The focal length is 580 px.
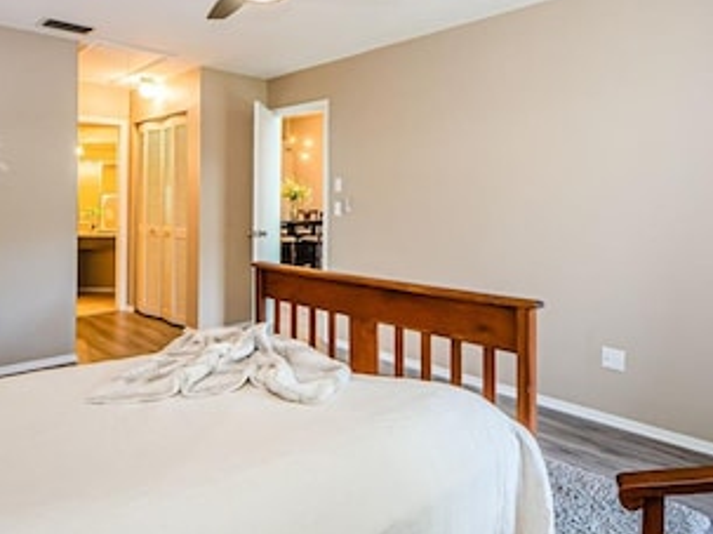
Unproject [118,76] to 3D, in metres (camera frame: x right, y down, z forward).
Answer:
(-2.31, -1.86, 5.35)

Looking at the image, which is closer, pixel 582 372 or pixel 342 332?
pixel 582 372

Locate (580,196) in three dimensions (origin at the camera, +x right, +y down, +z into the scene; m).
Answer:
(1.27, -0.42, 3.34)

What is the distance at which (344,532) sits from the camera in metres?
1.35

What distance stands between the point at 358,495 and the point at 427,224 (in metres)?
2.91

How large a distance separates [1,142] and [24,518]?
354 centimetres

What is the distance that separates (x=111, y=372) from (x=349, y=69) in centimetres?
337

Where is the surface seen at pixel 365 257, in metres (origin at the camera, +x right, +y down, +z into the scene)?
(0.06, -0.10, 4.59)

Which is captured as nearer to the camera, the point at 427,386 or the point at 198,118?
the point at 427,386

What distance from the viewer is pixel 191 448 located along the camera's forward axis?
141 centimetres

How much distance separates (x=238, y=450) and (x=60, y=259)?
339 centimetres

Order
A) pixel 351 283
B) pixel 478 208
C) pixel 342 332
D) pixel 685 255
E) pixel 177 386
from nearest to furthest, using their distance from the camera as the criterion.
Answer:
pixel 177 386 < pixel 351 283 < pixel 685 255 < pixel 478 208 < pixel 342 332

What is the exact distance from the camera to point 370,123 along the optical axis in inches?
175

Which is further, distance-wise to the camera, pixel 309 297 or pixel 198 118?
pixel 198 118

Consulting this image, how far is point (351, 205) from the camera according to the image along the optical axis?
15.3ft

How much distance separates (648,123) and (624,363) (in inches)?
50.8

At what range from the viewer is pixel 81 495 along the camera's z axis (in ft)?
3.79

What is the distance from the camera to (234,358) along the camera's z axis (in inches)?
75.7

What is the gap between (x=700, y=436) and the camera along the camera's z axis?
118 inches

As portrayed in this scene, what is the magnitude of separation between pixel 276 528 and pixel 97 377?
974mm

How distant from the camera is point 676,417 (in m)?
3.07

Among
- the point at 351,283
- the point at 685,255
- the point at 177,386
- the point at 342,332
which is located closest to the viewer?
the point at 177,386

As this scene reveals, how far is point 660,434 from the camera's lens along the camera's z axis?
3.12 m
